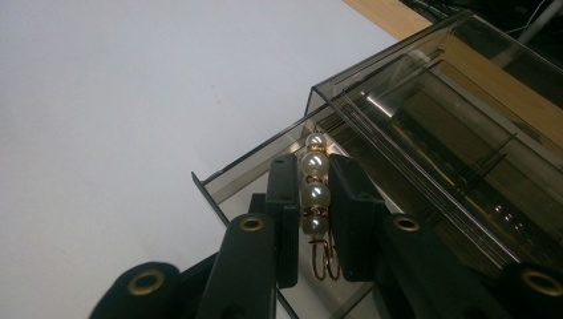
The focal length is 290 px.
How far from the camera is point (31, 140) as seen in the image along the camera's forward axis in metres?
0.225

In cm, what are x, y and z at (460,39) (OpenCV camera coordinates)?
(11.6, -7.8, 18.6)

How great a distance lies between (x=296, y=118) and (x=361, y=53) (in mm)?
117

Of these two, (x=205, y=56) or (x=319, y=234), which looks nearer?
(x=319, y=234)

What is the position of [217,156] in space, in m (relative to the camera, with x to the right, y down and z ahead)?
(-0.052, -0.002, 0.234)

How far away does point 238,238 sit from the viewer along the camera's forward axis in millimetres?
64

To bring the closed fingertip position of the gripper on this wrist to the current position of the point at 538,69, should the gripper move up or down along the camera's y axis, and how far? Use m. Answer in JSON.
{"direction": "up", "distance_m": 0.058}

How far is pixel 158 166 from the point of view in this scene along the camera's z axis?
22.4 centimetres

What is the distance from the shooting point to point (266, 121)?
255mm

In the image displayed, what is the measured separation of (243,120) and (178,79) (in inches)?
3.07

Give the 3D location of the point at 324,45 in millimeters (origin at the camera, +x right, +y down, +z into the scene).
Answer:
(47, -122, 311)

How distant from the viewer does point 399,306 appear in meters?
0.062

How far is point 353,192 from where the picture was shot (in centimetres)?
7.5

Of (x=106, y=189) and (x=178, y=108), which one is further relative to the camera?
(x=178, y=108)

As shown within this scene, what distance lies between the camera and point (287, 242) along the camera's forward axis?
2.90 inches

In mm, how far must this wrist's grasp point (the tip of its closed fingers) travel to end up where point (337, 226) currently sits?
34

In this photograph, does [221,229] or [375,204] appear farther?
[221,229]

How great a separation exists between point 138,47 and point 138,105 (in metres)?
0.077

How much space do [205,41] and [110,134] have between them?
0.444 ft

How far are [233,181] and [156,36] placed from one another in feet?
0.800

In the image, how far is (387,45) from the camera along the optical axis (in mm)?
318

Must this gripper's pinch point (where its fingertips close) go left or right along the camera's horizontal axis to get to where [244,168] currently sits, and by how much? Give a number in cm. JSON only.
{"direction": "left", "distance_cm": 2.5}

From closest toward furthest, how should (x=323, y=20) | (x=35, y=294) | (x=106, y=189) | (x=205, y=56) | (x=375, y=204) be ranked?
1. (x=375, y=204)
2. (x=35, y=294)
3. (x=106, y=189)
4. (x=205, y=56)
5. (x=323, y=20)

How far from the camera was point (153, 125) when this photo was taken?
0.797 feet

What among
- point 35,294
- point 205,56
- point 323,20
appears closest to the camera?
point 35,294

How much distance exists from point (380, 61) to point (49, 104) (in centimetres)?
26.6

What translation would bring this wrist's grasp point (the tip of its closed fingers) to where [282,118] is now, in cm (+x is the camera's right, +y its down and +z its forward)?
(-0.8, -4.2, 14.6)
